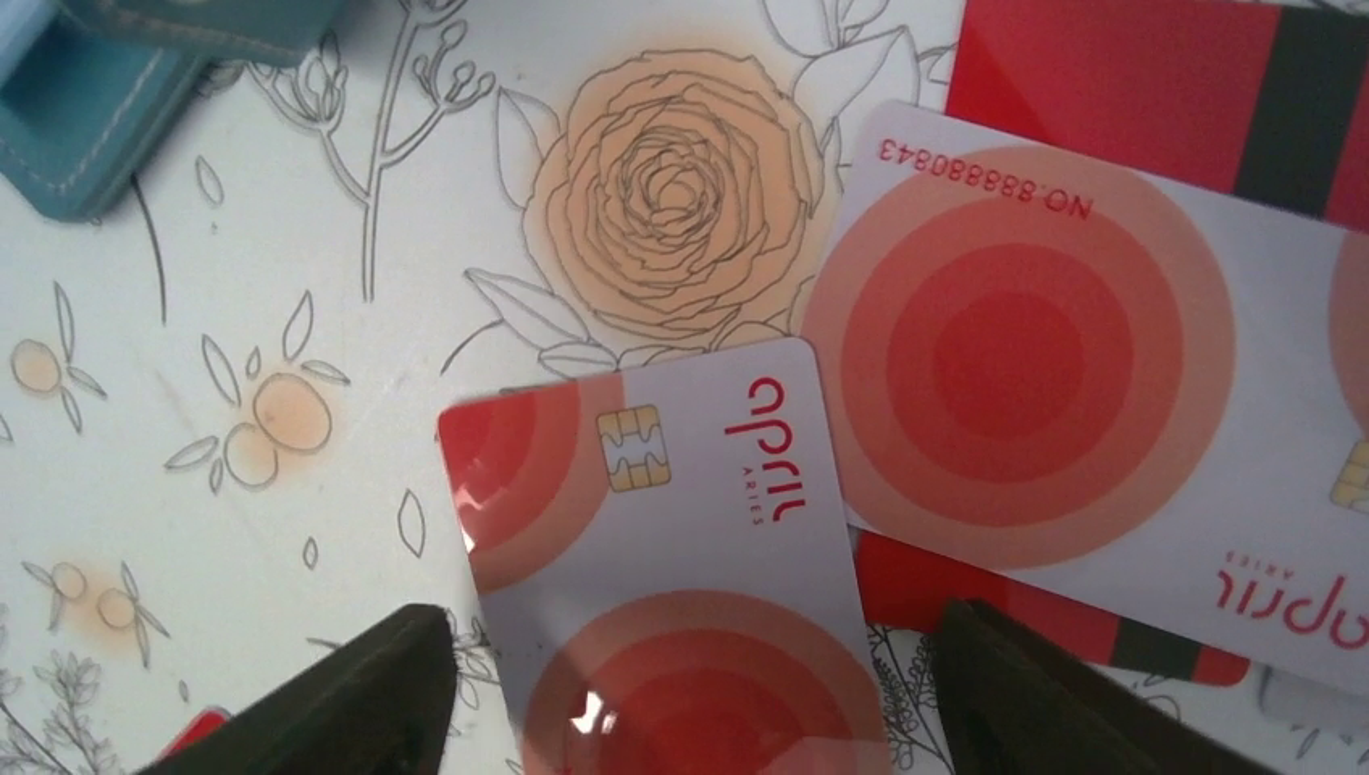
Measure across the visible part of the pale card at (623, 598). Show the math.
True size ≈ 5.5 cm
Endpoints: (487, 626), (851, 553)
Size in pixels = √((851 - 487)² + (626 - 553)²) = 371 px
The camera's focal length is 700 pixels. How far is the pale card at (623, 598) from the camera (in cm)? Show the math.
Distance = focal length × true size / size in pixels = 700 × 5.5 / 371 = 10.4 cm
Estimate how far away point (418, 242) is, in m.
0.097
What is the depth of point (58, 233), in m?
0.103
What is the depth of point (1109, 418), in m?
0.089
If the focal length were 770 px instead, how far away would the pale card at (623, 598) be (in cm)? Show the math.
Distance = focal length × true size / size in pixels = 770 × 5.5 / 371 = 11.4 cm
